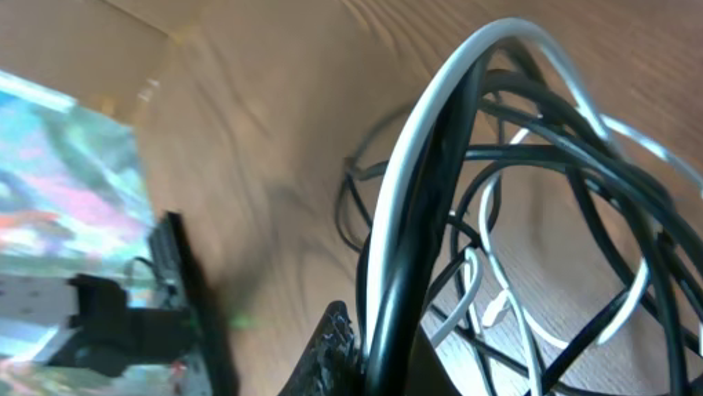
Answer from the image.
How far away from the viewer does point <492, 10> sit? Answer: 40.5 centimetres
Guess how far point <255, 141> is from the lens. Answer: 60.1 centimetres
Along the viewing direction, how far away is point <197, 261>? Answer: 61.8 centimetres
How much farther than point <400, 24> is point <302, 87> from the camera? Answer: 8.5 centimetres
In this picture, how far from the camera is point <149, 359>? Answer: 49.4 centimetres
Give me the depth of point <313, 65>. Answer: 56.2 centimetres
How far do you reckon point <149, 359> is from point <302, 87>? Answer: 35.9 centimetres
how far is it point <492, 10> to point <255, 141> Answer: 33.9 centimetres
